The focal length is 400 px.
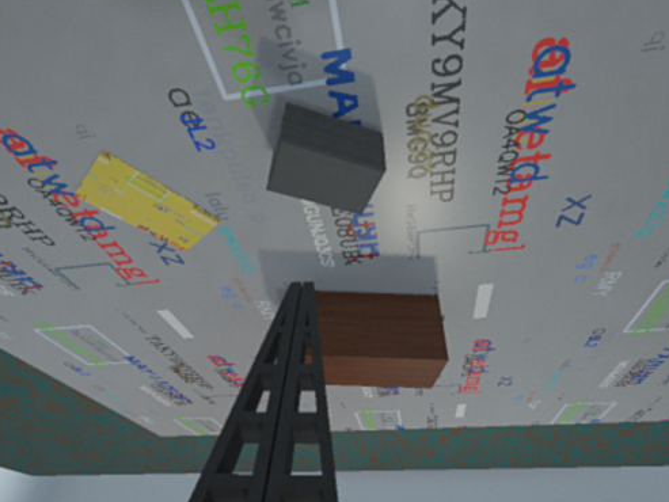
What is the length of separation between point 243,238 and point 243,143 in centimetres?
8.8

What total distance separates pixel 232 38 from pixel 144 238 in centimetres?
17.9

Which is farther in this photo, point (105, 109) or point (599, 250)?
point (599, 250)

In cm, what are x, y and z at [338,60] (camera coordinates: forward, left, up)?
(21.0, -0.2, 9.7)

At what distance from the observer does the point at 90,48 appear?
209 millimetres

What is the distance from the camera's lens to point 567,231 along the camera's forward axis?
30.2 cm

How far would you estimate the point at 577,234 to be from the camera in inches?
11.97

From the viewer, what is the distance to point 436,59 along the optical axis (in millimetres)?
208

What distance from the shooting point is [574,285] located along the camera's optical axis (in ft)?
1.162

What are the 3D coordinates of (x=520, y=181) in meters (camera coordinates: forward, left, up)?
(0.267, -0.122, 0.046)

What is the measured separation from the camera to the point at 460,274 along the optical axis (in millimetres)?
346

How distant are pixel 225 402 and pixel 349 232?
42.2 centimetres

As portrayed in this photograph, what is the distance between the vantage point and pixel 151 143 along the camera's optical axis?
251 millimetres

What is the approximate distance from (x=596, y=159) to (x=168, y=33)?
0.254 meters

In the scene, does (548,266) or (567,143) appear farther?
(548,266)

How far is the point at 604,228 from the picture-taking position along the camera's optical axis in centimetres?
29.9
